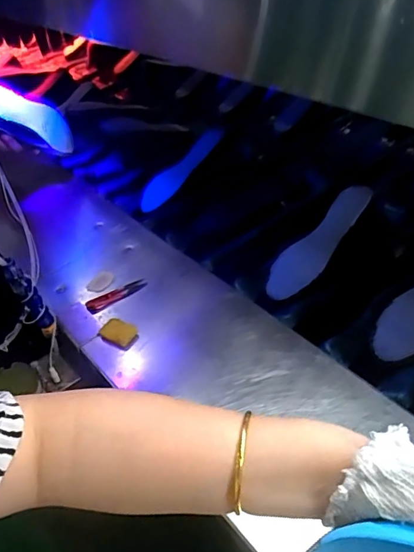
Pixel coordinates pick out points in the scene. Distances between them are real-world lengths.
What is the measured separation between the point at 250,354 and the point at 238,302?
0.104 m

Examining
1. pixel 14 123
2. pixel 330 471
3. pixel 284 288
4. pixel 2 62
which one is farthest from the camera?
pixel 2 62

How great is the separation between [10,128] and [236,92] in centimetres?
66.1

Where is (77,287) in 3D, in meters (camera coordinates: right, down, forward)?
(-0.217, 0.020, 0.781)

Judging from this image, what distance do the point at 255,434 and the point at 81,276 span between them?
589 millimetres

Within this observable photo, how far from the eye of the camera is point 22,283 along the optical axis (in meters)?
0.648

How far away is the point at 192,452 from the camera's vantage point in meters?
0.276

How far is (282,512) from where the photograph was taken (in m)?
0.278

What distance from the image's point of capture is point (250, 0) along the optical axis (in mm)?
758

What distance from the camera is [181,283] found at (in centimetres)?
77.6

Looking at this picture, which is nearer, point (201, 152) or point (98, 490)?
point (98, 490)

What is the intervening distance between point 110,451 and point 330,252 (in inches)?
22.78

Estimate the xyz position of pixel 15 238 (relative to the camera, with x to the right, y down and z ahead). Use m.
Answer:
(-0.444, -0.086, 1.068)

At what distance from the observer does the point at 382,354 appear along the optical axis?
67.8cm

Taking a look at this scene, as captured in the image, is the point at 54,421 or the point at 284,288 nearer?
the point at 54,421

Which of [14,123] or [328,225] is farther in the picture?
[14,123]

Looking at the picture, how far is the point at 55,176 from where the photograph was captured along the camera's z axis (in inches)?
45.07

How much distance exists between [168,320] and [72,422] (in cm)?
43.6

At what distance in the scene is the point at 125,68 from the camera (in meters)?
1.671

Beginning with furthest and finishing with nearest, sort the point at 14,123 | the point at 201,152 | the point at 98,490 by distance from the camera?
the point at 201,152
the point at 14,123
the point at 98,490

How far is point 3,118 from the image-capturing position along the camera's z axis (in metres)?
0.875

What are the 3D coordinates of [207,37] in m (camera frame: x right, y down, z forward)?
(0.000, -0.429, 0.857)

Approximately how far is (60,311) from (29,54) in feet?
5.048
